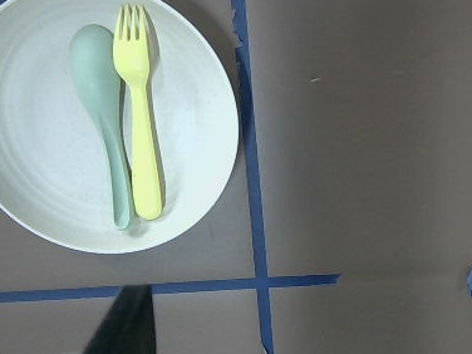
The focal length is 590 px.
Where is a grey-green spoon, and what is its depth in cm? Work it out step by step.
Pixel: (96, 78)
Opposite edges: (86, 25), (122, 228)
Apparent size = sqrt((122 - 86)^2 + (228 - 25)^2) = 206 px
True size ≈ 14.9 cm
Distance from the camera = focal length * true size / apparent size = 590 * 14.9 / 206 = 42.7 cm
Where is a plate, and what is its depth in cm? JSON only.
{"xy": [32, 144], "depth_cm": 43.7}
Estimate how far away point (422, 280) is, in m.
0.474
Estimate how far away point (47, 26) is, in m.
0.415
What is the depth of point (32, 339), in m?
0.497
